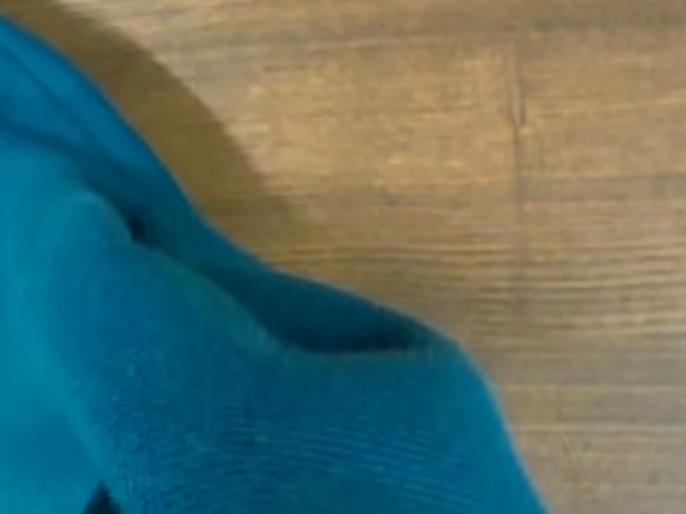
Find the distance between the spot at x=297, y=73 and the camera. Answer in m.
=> 0.334 meters
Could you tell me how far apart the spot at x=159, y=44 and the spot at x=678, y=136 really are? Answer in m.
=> 0.182 meters
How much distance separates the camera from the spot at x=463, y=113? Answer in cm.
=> 32.9 centimeters
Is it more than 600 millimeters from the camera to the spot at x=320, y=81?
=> No
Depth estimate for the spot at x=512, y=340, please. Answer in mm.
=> 324 millimeters
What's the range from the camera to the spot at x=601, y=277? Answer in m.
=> 0.323 meters
